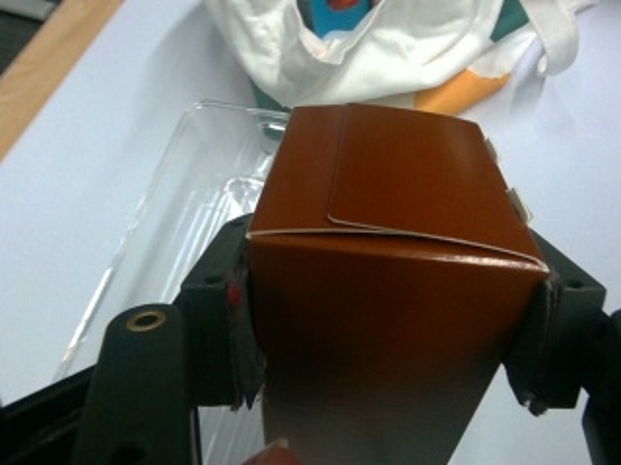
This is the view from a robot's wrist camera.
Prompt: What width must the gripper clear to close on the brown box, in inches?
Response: The physical width of the brown box comes out to 2.1 in.

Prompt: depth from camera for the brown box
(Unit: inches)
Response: The distance between the camera and the brown box comes out to 3.0 in.

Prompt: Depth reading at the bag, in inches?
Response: As far as I can tell, the bag is 11.1 in from the camera.

